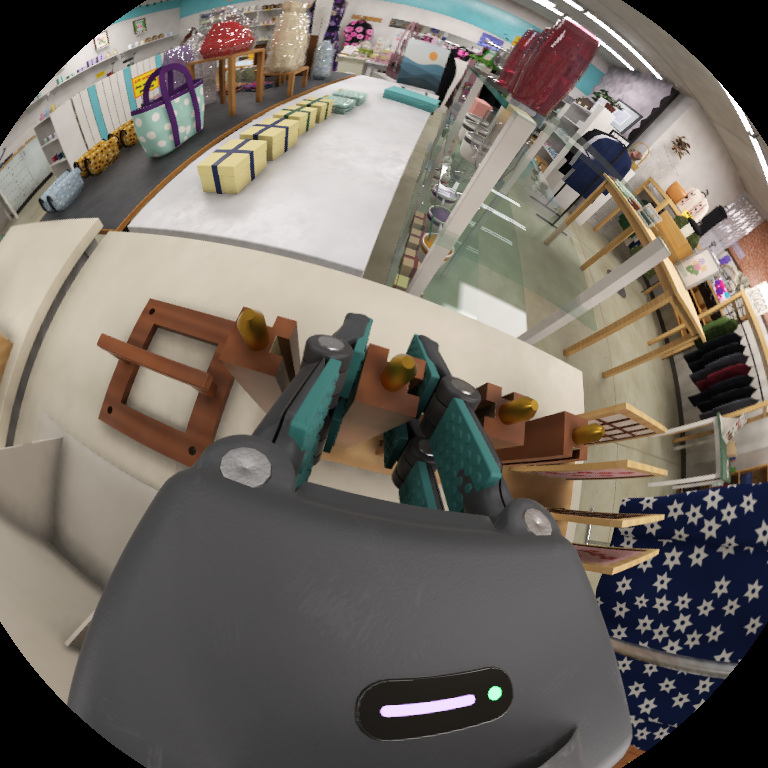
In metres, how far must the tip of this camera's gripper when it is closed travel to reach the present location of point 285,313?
0.243

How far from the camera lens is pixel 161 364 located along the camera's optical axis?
0.203 m

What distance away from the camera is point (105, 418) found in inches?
8.18

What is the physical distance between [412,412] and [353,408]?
0.074 feet

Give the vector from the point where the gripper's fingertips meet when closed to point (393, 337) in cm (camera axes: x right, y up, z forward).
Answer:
(1.6, 6.0, 21.9)

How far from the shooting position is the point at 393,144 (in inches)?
22.11

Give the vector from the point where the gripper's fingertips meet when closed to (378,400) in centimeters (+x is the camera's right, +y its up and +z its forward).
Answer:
(0.2, -0.5, -3.7)

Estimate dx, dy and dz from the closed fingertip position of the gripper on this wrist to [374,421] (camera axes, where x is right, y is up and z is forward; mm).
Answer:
(-1, -16, -15)

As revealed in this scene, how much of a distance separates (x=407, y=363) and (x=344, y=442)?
0.160 metres

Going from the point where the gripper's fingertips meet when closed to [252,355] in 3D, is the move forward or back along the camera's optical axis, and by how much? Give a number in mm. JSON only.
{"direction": "back", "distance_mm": 44}

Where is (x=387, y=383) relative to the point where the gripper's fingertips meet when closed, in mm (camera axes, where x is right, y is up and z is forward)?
(5, 0, -40)

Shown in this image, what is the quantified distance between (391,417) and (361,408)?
0.012 meters

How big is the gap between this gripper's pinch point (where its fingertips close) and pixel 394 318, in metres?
0.244

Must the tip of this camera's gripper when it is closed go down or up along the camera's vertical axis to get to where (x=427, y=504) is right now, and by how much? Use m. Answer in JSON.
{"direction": "down", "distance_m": 0.039}

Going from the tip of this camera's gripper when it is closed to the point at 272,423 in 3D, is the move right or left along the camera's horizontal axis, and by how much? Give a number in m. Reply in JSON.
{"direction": "left", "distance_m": 0.020}

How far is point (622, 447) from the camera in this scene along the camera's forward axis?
1.491 metres

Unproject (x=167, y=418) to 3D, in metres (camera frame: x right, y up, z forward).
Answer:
(-0.253, -0.040, 0.246)

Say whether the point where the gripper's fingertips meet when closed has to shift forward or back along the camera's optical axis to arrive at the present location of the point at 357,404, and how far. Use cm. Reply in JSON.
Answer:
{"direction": "back", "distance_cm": 3.5}

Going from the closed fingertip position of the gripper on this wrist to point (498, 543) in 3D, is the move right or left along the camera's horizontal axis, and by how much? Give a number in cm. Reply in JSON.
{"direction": "right", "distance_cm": 2.2}

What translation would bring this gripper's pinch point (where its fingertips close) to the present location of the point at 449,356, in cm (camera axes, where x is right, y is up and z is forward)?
(9.2, 3.8, 23.2)
